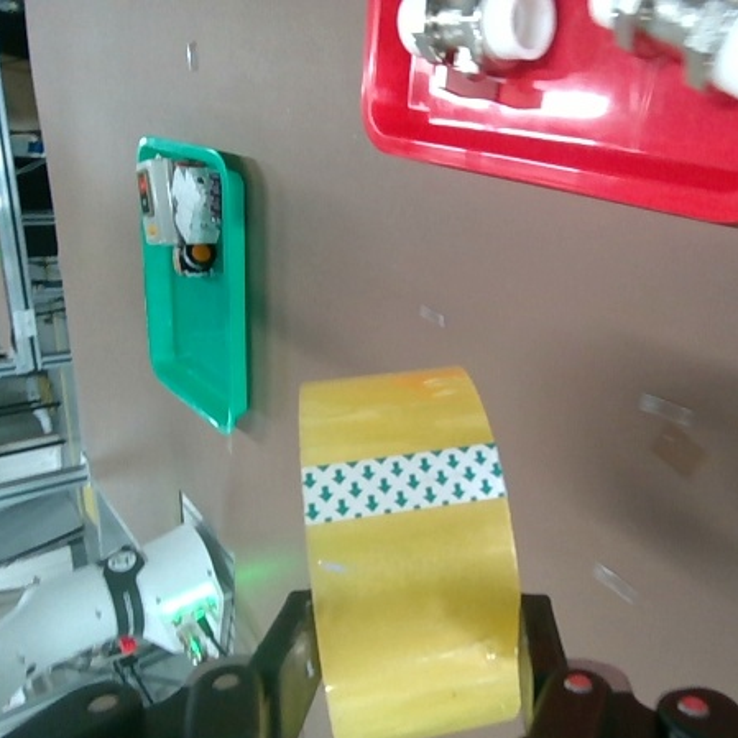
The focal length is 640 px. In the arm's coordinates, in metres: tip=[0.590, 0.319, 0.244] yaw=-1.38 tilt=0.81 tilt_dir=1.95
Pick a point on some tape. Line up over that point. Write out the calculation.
Tape: pixel (410, 544)
Going straight down, the gripper lands at: (456, 609)
Error right in the image ≈ -0.014 m
Error up in the image ≈ 0.017 m
Image right, in the arm's axes = (cos(yaw), sin(yaw)) = (cos(-1.38), sin(-1.38)) = (0.190, -0.982)
Image up, in the arm's axes = (-sin(yaw), cos(yaw)) = (0.982, 0.190)
Move = error right * image right + error up * image up = -0.014 * (0.190, -0.982) + 0.017 * (0.982, 0.190) = (0.014, 0.017) m
New position = tip + move = (0.590, 0.319) + (0.014, 0.017) = (0.604, 0.336) m
Distance to move = sqrt(0.014^2 + 0.017^2) = 0.022 m
Lined up to begin with (within 0.02 m)? 0.022 >= 0.02, so no
